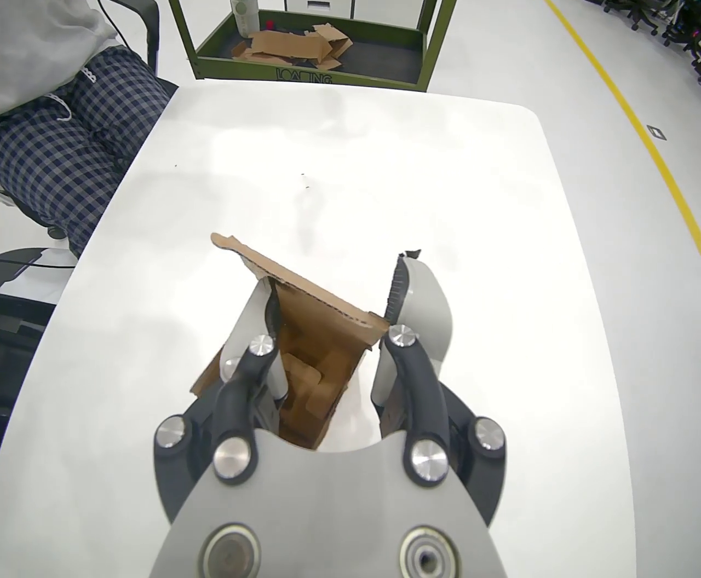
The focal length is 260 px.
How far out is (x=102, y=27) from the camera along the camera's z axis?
0.465 meters

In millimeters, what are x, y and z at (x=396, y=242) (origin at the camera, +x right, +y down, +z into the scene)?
(63, -40, 297)

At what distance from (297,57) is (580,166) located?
133.0 cm

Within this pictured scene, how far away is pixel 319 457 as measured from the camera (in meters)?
0.059

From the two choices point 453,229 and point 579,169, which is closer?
point 453,229

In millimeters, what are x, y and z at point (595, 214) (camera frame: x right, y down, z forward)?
(1118, -274, 1052)

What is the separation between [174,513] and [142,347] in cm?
25.1

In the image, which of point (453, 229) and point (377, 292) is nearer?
point (377, 292)

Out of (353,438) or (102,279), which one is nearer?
(353,438)

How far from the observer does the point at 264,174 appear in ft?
1.115

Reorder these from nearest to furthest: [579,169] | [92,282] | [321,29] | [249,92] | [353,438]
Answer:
[353,438] → [92,282] → [249,92] → [321,29] → [579,169]

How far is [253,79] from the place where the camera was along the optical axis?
69.0 cm

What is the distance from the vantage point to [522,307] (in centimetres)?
26.9

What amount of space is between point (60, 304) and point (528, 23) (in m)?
2.676

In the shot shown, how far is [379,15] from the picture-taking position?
1.218 metres

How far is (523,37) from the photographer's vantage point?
1.481m

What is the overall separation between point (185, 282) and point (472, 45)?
2.018 meters

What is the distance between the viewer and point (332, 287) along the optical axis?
0.276m

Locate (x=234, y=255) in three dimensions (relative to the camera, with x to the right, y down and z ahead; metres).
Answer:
(-0.119, -0.024, 0.292)

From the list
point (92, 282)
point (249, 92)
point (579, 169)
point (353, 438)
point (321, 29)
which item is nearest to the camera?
point (353, 438)

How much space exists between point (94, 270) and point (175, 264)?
0.320 feet

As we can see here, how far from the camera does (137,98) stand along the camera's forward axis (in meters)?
0.482

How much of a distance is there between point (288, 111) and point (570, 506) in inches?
22.33
